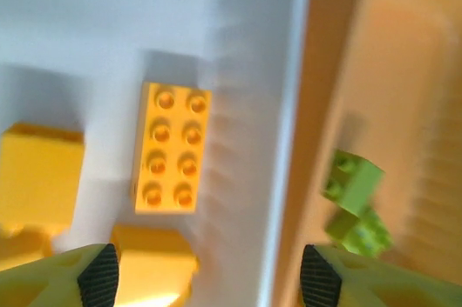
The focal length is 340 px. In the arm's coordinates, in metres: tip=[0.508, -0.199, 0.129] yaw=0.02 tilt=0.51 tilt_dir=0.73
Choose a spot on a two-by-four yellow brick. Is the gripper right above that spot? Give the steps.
Two-by-four yellow brick: pixel (172, 148)
Where the gripper would land: (146, 186)
Gap right in the picture ≈ 0.013 m
Gap up in the picture ≈ 0.018 m
Picture right, in the arm's axes = (cos(yaw), sin(yaw)) = (cos(0.02), sin(0.02)) = (1.000, 0.020)
Picture up, in the arm's axes = (-sin(yaw), cos(yaw)) = (-0.020, 1.000)
Move = gap right × picture right + gap up × picture up = 0.013 × (1.000, 0.020) + 0.018 × (-0.020, 1.000) = (0.013, 0.018) m
Target = tip + move = (0.508, -0.199) + (0.013, 0.018) = (0.521, -0.181) m
Length of the move = √(0.013² + 0.018²) = 0.022 m
Lined up (within 0.02 m)? 0.022 ≥ 0.02, so no
